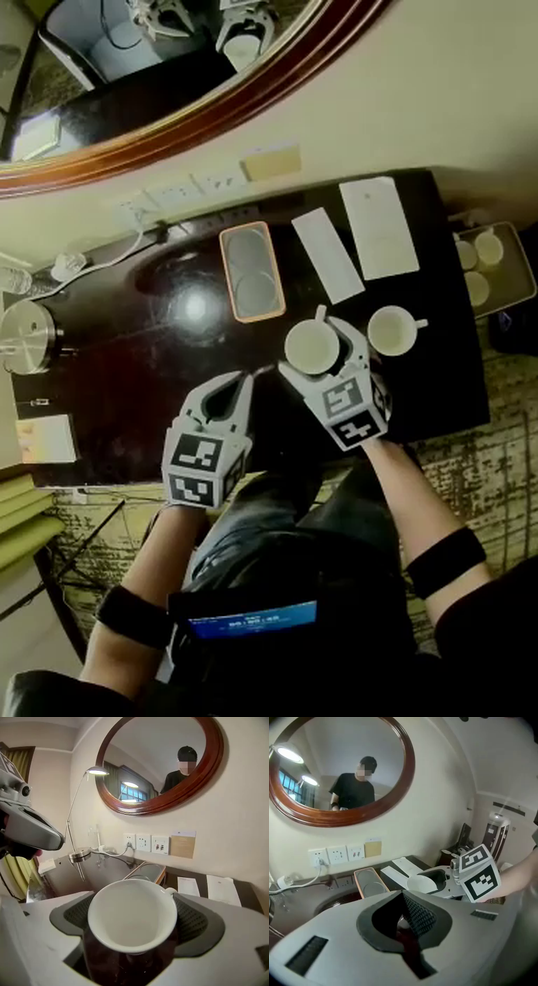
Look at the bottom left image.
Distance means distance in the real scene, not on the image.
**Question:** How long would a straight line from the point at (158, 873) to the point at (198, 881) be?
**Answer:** They're about 6.3 inches apart.

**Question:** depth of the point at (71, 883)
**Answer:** I'd say 11.9 inches.

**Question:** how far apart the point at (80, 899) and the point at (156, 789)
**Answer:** Around 16.8 inches, point to point.

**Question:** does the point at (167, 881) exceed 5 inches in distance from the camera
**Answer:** yes

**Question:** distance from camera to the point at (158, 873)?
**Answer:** Approximately 11.2 inches.

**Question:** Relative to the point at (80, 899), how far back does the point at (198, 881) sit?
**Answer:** Approximately 8.1 inches.

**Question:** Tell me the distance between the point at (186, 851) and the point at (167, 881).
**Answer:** approx 6.0 inches

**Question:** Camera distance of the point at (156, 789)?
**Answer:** That's 12.6 inches.

